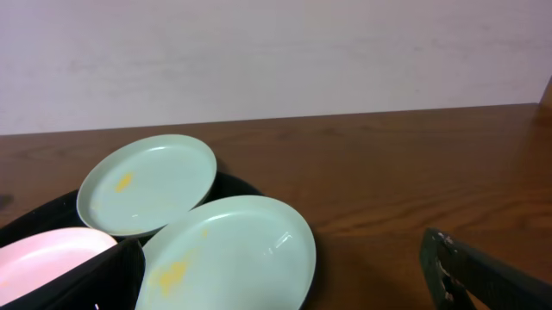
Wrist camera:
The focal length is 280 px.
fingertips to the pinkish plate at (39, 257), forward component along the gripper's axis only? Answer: 155 millimetres ahead.
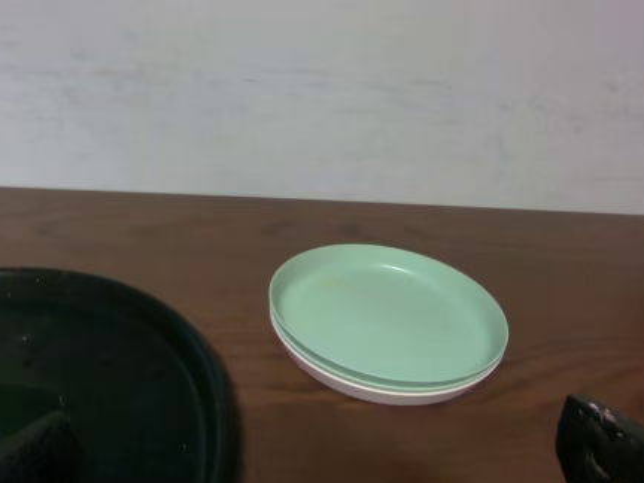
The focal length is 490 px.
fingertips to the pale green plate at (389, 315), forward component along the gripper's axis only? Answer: 278 millimetres ahead.
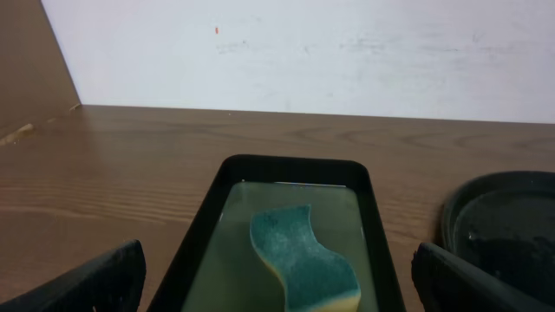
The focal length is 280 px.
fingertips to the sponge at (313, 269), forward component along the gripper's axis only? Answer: 103 millimetres ahead.
